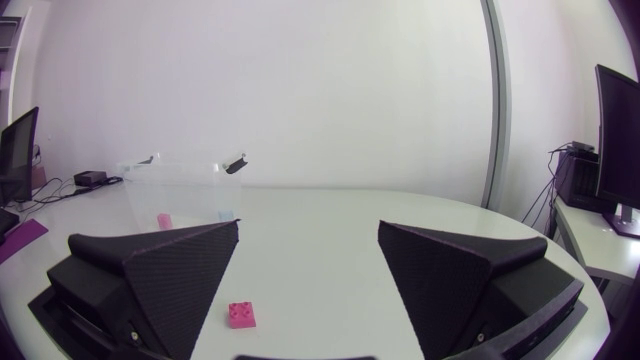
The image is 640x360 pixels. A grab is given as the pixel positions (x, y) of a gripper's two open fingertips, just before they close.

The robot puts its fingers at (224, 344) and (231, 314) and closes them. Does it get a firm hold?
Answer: No

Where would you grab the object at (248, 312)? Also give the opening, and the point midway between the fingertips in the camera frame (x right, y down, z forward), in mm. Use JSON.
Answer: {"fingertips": [[223, 319], [262, 315]], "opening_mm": 54, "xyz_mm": [-90, 198, 244]}

